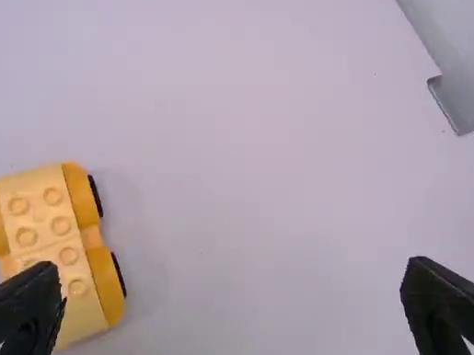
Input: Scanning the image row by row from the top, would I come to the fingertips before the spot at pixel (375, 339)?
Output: Yes.
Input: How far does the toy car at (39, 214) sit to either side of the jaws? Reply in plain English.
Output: The side offset from the fingertips to the toy car at (39, 214) works out to 97 millimetres left.
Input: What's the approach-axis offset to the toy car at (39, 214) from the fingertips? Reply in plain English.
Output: Looking down the gripper's axis, the fingertips are behind the toy car at (39, 214) by 76 millimetres.
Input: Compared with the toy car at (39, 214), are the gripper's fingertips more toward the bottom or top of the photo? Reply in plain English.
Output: The gripper's fingertips are nearer the bottom of the photo than the toy car at (39, 214).
